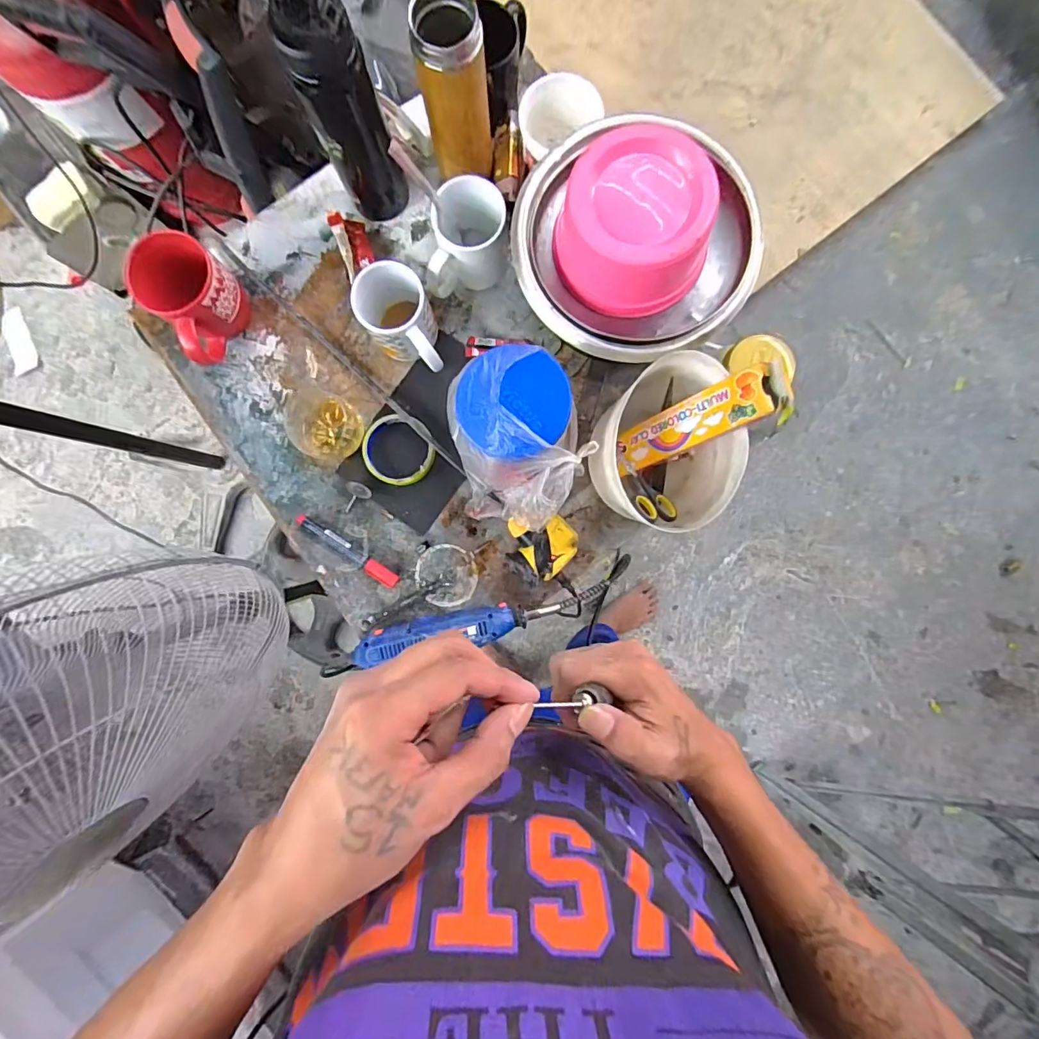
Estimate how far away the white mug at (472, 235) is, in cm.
59.9
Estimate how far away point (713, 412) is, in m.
0.511
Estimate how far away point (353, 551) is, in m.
0.623
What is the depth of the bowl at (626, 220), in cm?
50.1
